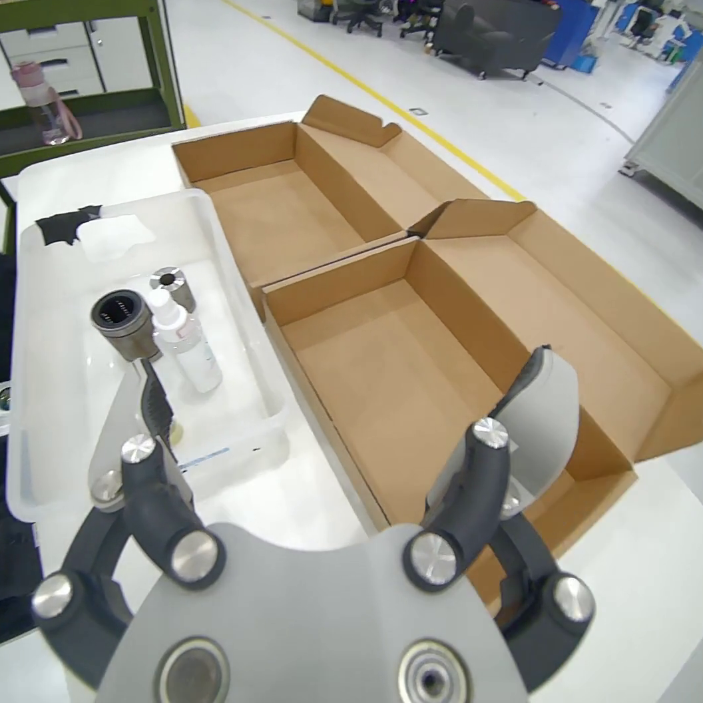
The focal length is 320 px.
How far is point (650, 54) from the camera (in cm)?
424.4
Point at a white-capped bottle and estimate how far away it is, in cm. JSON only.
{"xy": [178, 335], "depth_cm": 25.3}
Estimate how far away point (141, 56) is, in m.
1.455
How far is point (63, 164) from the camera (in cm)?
53.6
